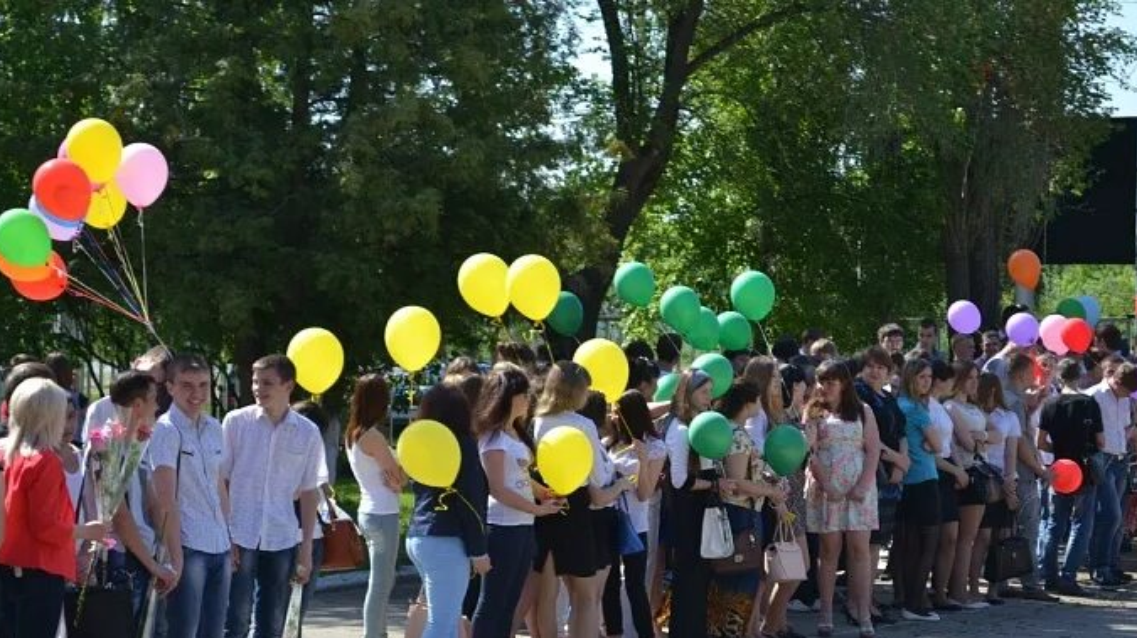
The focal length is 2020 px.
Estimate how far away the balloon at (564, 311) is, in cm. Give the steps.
Opposite edges: (577, 296), (558, 334)
Actual span ≈ 31.2 cm
Apparent span = √((577 − 558)² + (334 − 296)²) = 42 px
Distance from the camera = focal length × actual span / apparent span = 2020 × 31.2 / 42 = 1500.6 cm
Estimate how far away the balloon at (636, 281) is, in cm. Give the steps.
Opposite edges: (634, 261), (634, 306)
Actual span ≈ 32.9 cm
Apparent span = 306 − 261 = 45 px
Distance from the camera = focal length × actual span / apparent span = 2020 × 32.9 / 45 = 1476.8 cm
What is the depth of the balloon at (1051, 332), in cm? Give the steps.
Opposite edges: (1054, 314), (1054, 354)
Actual span ≈ 36.9 cm
Apparent span = 354 − 314 = 40 px
Distance from the camera = focal length × actual span / apparent span = 2020 × 36.9 / 40 = 1863.5 cm
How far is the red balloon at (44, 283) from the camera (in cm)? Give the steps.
Opposite edges: (17, 293), (65, 263)
Actual span ≈ 30.8 cm
Apparent span = √((65 − 17)² + (293 − 263)²) = 57 px
Distance from the camera = focal length × actual span / apparent span = 2020 × 30.8 / 57 = 1091.5 cm
